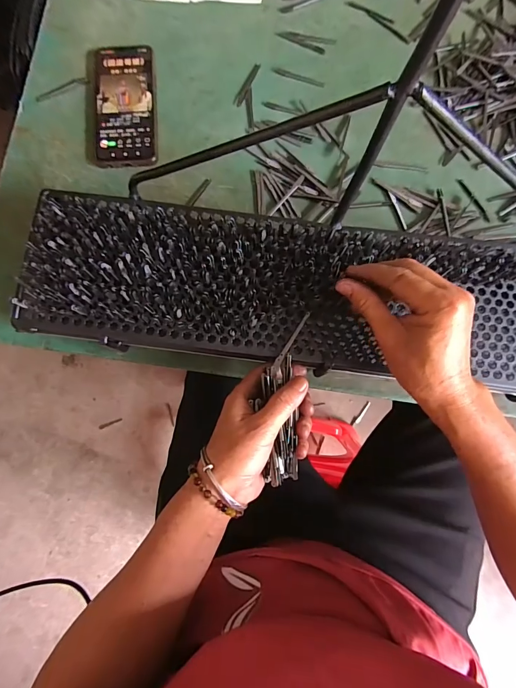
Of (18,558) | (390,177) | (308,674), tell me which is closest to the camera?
(308,674)

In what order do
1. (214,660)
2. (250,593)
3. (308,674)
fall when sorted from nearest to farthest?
(308,674) → (214,660) → (250,593)

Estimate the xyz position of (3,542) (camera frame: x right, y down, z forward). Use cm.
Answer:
(-69.3, 54.2, 94.2)

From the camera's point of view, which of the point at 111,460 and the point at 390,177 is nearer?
the point at 390,177

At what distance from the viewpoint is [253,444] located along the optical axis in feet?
0.89

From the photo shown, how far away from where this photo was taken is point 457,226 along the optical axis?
1.357 ft

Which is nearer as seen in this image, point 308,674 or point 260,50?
point 308,674

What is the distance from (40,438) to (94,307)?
85.5cm

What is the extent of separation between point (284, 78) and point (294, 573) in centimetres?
57.4

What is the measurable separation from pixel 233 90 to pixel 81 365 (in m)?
0.83

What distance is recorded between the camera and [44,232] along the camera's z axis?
0.33m

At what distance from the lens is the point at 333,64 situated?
45.0 cm

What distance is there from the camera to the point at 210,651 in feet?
0.81

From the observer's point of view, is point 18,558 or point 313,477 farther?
point 18,558

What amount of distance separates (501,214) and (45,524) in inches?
48.26

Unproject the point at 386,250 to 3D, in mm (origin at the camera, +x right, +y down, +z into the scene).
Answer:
(122, -89, 328)

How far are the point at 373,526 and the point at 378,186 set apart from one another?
16.01 inches

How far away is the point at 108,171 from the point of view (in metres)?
0.43

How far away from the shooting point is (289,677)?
0.21 meters

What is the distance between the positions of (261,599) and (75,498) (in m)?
0.86

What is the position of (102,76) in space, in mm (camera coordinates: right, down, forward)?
(-196, -338, 437)

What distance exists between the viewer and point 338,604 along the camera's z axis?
0.978 ft

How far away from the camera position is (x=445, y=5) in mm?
154
